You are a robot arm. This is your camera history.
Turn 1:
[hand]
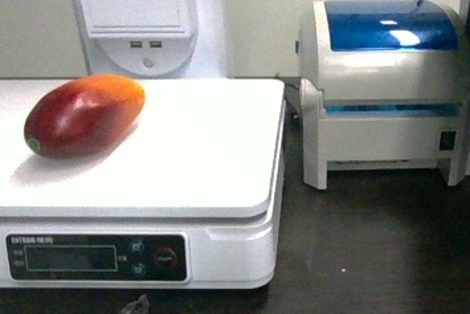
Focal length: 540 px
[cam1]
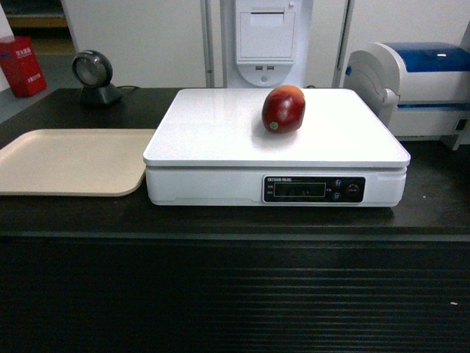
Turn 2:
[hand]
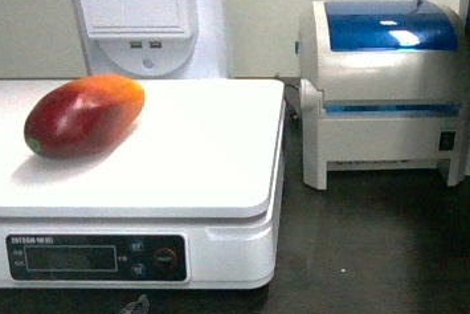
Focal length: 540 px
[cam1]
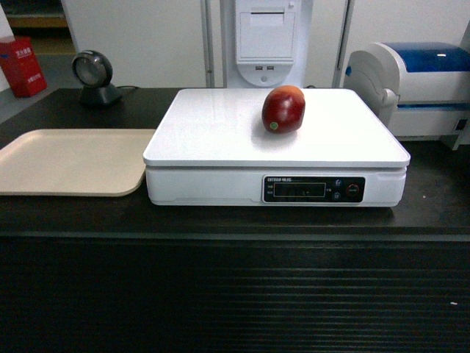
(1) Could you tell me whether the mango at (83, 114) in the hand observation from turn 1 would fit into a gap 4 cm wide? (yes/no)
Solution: no
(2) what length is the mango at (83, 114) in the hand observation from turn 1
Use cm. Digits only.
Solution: 10.4
